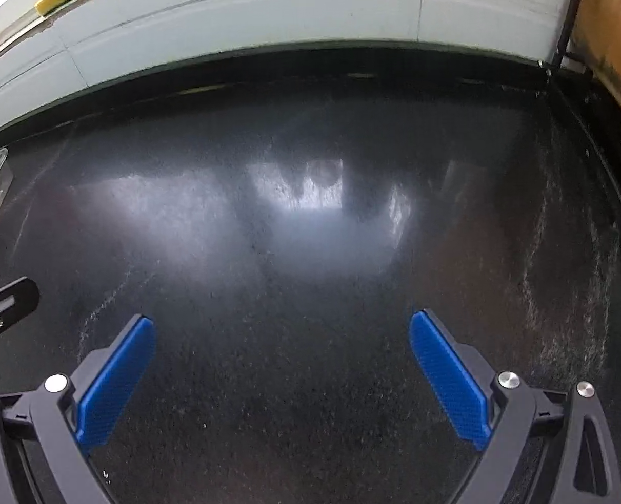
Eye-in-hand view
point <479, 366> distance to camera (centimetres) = 8
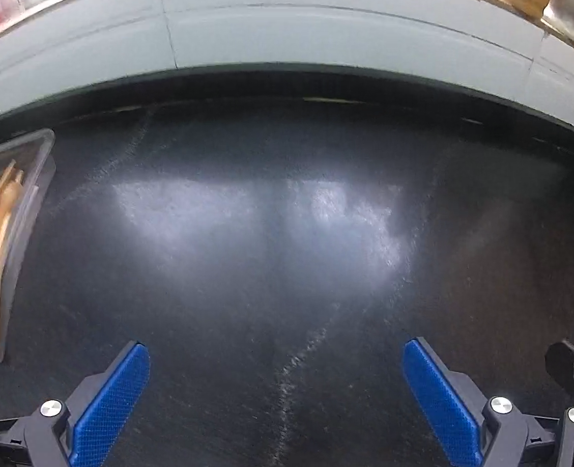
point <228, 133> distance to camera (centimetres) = 31
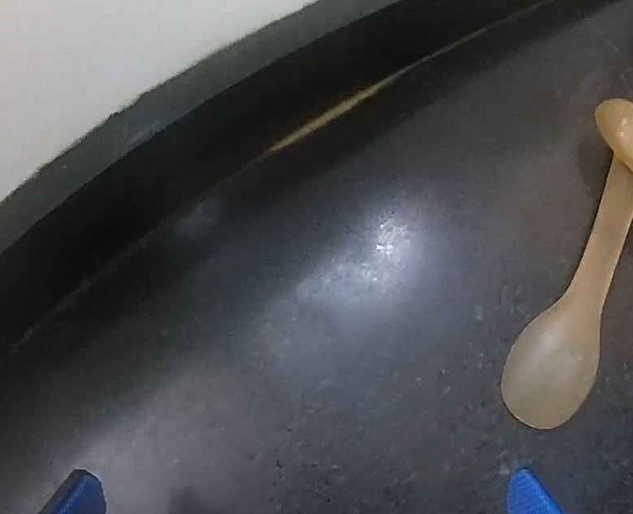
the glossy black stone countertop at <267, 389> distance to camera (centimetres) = 15
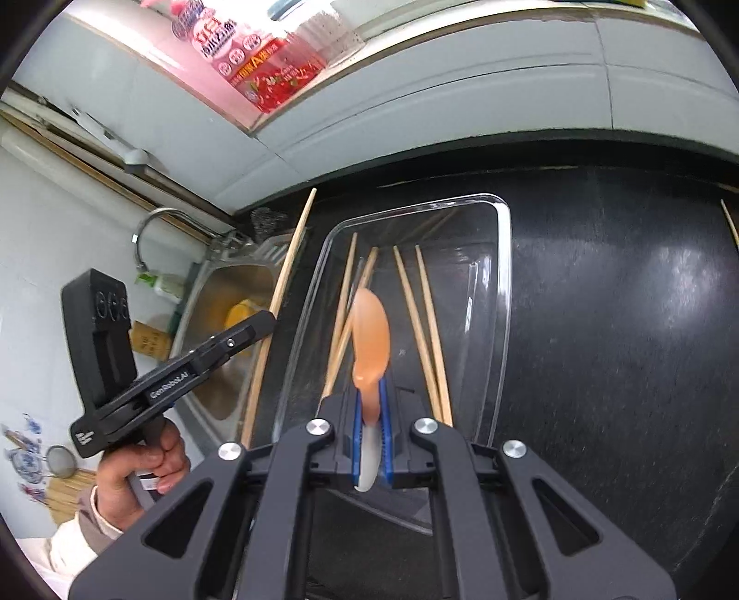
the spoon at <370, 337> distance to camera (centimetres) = 13
